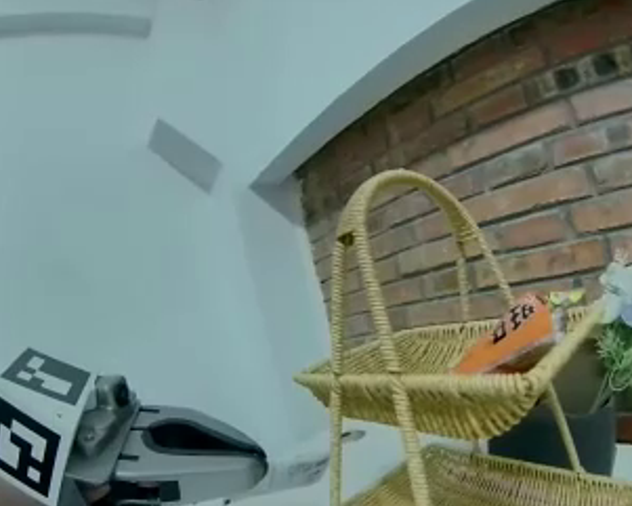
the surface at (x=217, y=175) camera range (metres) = 0.955
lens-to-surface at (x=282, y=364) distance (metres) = 0.825
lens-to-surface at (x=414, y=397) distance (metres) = 0.138
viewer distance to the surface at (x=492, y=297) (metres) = 0.536
